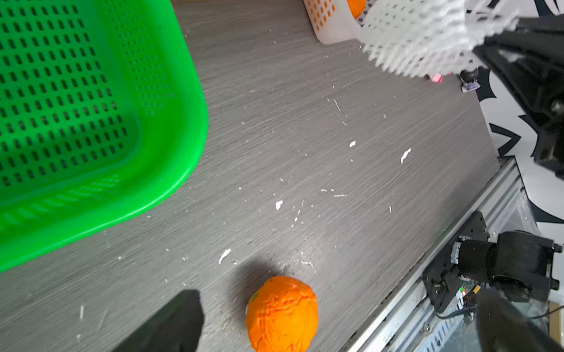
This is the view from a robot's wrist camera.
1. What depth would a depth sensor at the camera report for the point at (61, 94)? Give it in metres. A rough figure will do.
The point at (61, 94) sits about 0.26 m away.
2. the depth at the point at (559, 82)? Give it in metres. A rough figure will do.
The camera is 0.14 m from the point at (559, 82).
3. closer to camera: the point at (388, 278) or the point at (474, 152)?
The point at (388, 278) is nearer the lens.
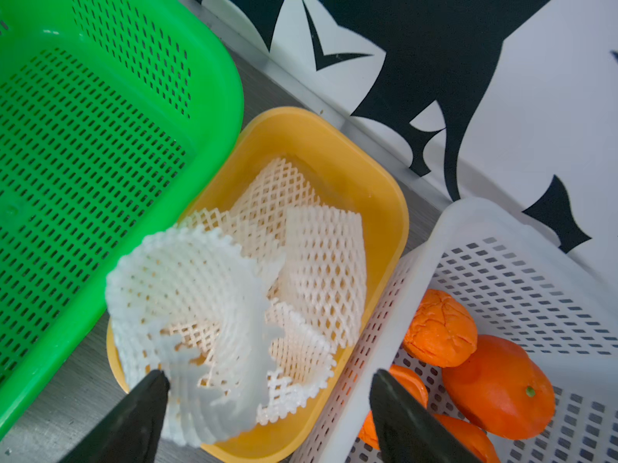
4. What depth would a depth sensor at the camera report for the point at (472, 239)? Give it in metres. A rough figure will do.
The point at (472, 239) sits about 0.24 m away.
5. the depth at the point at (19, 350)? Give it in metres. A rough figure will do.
The camera is 0.18 m from the point at (19, 350).
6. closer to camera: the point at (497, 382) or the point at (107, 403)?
The point at (107, 403) is nearer the lens.
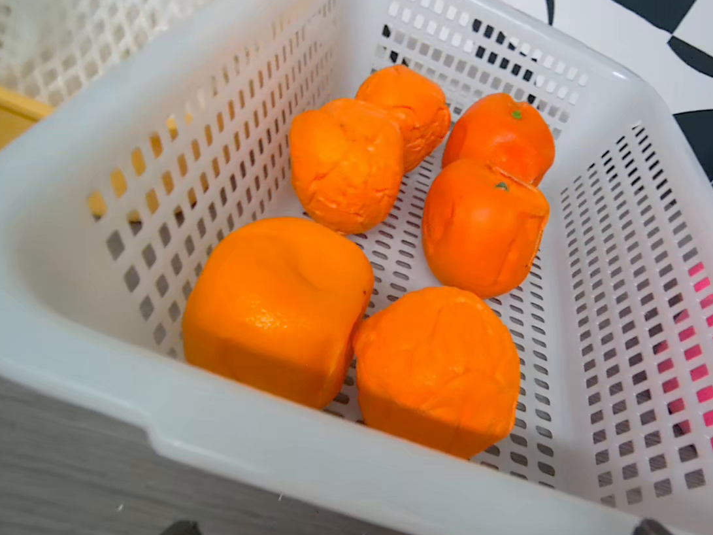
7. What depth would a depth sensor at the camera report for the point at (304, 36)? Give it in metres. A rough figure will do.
The point at (304, 36) sits about 0.27 m away.
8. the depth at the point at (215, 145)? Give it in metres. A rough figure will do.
The camera is 0.20 m from the point at (215, 145).
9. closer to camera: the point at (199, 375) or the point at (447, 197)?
The point at (199, 375) is nearer the lens.
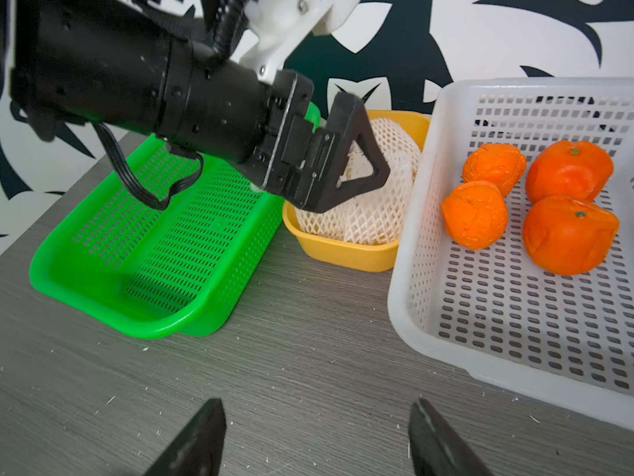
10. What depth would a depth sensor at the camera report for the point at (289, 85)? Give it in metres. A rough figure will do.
The point at (289, 85) sits about 0.17 m away.
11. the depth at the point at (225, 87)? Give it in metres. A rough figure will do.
The camera is 0.17 m from the point at (225, 87).
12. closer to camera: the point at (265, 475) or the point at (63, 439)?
The point at (265, 475) is nearer the lens.
